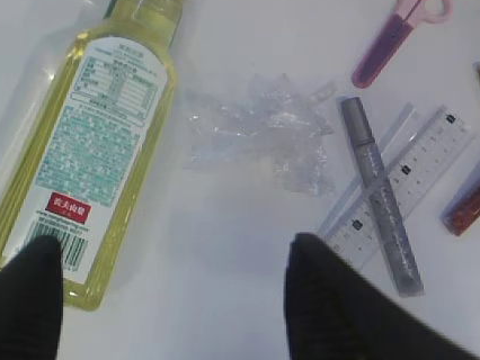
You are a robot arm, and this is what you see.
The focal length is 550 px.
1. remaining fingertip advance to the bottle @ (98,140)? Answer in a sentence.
Only counting the approach direction, the bottle @ (98,140) is forward of the fingertip plane by 138 mm.
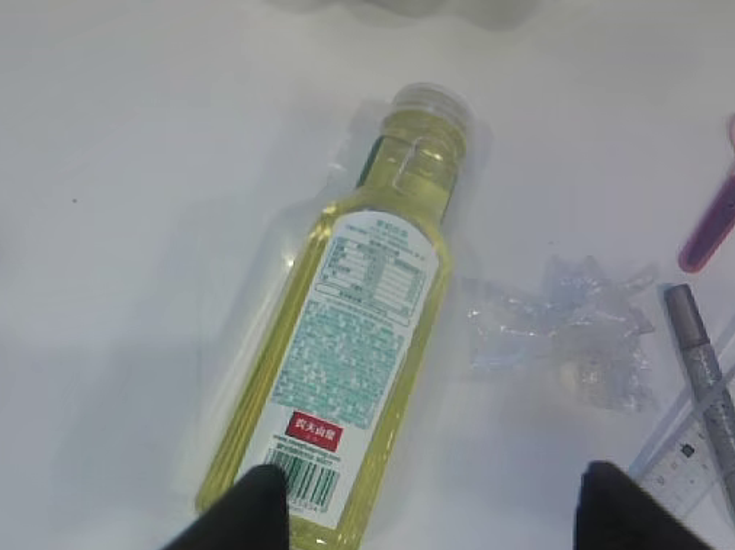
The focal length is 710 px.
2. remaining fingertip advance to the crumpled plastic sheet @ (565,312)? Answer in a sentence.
Only counting the approach direction, the crumpled plastic sheet @ (565,312) is forward of the fingertip plane by 235 mm.
